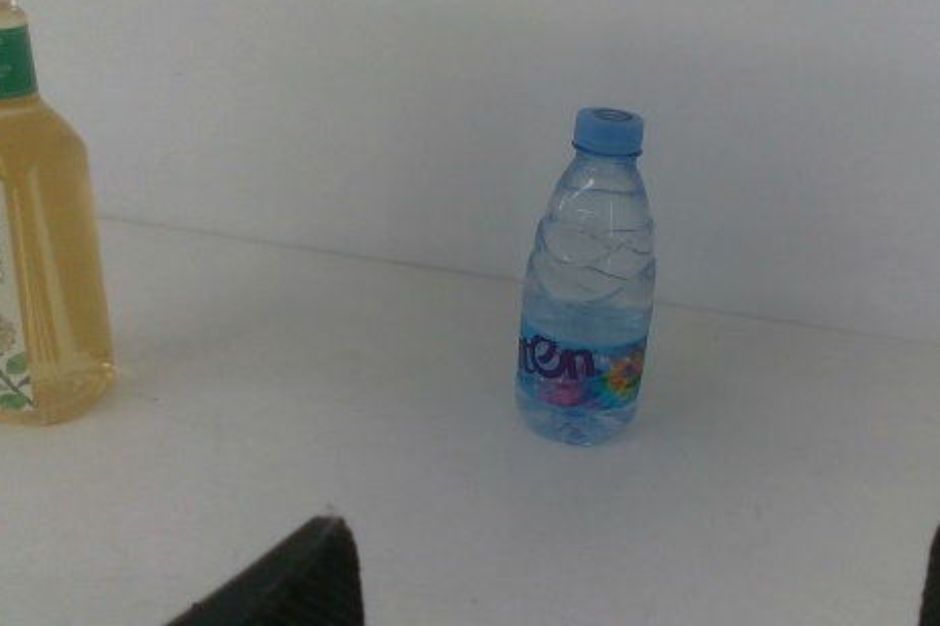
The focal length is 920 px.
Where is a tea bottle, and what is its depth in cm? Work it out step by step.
Position in the image: (15, 218)
Endpoints: (29, 33), (29, 423)
Span in the image = 423 − 33 = 390 px
True span ≈ 17.3 cm
Distance from the camera = focal length × true span / span in the image = 920 × 17.3 / 390 = 40.8 cm
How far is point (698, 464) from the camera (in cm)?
47.8
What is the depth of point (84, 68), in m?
0.622
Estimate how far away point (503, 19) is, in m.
0.580
